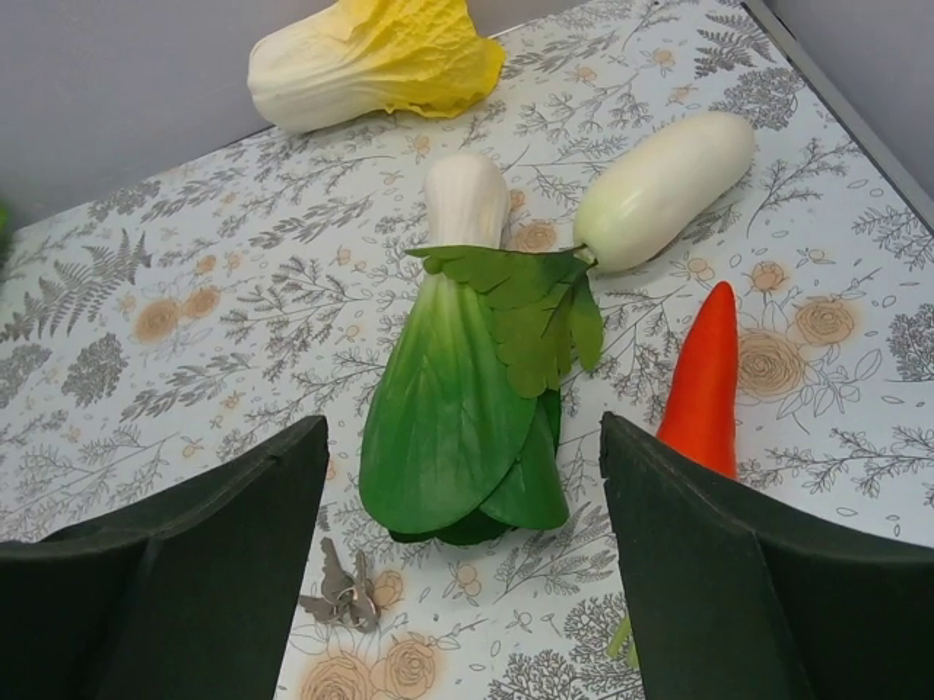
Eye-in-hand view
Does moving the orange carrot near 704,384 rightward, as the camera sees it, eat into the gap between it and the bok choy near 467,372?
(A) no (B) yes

(A) no

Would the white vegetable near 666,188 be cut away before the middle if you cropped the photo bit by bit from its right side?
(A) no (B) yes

(B) yes

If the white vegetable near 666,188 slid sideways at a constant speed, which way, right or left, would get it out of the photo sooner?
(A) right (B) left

(A) right

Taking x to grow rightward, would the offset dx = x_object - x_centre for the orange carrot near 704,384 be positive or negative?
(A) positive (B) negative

(A) positive

